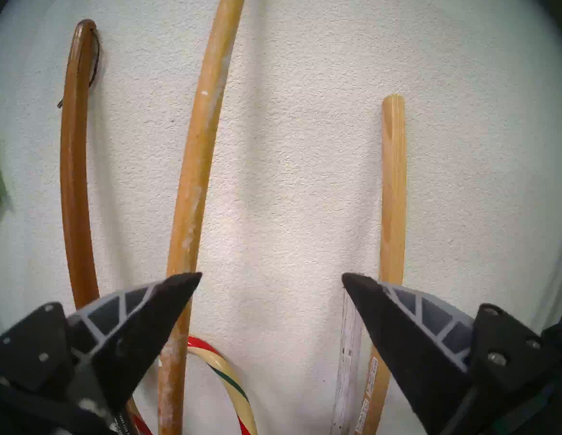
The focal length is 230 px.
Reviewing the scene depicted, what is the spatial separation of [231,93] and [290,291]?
0.265 m

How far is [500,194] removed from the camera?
303mm

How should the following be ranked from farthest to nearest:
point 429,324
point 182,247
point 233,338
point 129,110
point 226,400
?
point 226,400
point 233,338
point 129,110
point 182,247
point 429,324

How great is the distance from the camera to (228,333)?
32.6cm

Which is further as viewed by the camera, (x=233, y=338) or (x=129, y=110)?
(x=233, y=338)

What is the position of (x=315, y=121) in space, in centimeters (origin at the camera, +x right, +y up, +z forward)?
(4.2, 11.5, 27.5)

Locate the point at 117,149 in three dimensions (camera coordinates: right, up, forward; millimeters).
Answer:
(-209, 88, 271)

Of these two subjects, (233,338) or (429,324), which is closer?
(429,324)

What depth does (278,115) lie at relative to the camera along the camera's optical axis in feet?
0.892

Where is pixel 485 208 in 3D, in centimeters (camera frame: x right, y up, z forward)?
(29.9, 1.2, 30.6)

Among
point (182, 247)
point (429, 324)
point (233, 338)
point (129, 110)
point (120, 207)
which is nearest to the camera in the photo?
point (429, 324)

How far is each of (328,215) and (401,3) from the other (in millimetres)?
299

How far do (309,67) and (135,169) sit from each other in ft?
0.819

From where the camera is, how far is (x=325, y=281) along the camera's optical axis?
12.43 inches

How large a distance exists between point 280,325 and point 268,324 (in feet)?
0.059

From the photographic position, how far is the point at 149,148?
27.3 cm

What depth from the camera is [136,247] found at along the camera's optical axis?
0.973 feet

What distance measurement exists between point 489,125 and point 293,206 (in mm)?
305

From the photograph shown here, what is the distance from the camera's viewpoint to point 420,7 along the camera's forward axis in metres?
0.247

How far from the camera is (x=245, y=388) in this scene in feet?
1.145

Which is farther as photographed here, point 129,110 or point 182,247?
point 129,110

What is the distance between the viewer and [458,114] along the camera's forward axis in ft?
0.914

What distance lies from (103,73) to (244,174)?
9.20 inches
